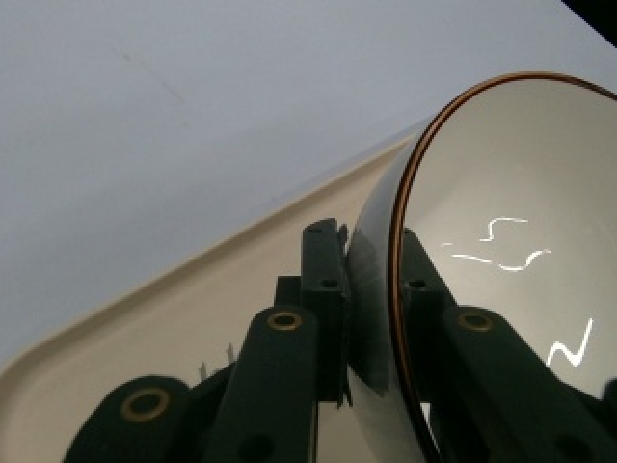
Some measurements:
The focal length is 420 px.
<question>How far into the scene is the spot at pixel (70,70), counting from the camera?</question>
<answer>About 22.8 cm.</answer>
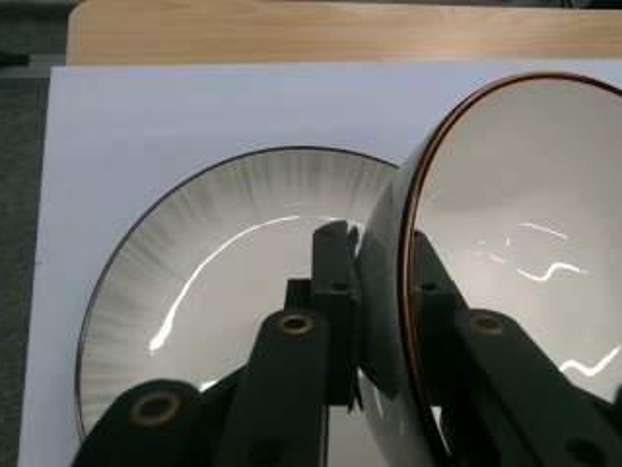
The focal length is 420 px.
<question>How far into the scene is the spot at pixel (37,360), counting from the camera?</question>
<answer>About 17.2 cm.</answer>
